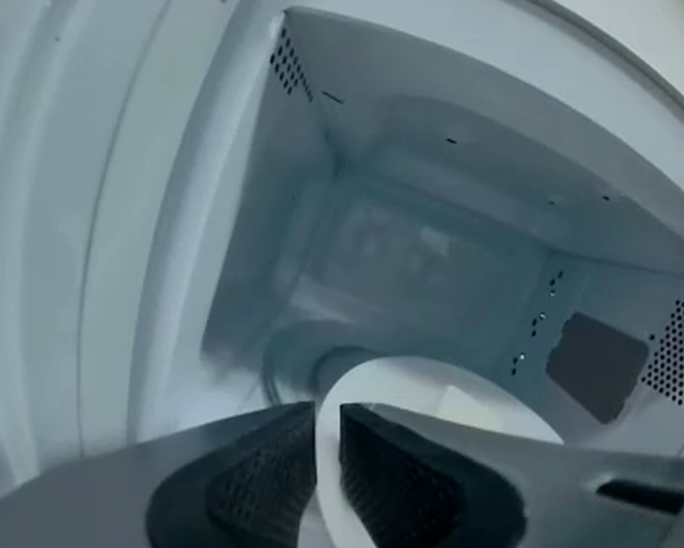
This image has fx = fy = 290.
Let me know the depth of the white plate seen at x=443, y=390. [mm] 151
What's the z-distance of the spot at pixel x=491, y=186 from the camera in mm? 245
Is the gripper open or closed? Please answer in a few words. Nearly closed, with a narrow gap.
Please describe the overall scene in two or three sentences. The photograph looks into an open, pale cavity that resembles the interior of a microwave oven, with clusters of small perforations and a brownish panel on its walls. In the foreground, a gripper with dark, textured fingertips is positioned at the edge of a white plate. The scene is tilted and has a cool, bluish tint.
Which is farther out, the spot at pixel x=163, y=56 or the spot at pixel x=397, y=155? spot at pixel x=397, y=155
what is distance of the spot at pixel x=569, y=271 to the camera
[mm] 285
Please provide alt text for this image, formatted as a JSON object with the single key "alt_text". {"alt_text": "A robotic gripper with dark fingertips at a white plate, in front of the open cavity of what appears to be a microwave oven."}
